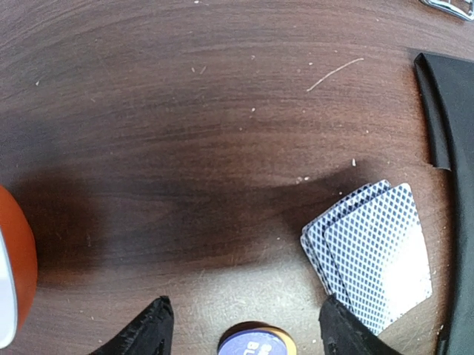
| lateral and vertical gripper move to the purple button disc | Right by 0.1 centimeters; down by 6.0 centimeters. |
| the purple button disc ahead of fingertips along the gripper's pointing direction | 1.8 centimeters. |
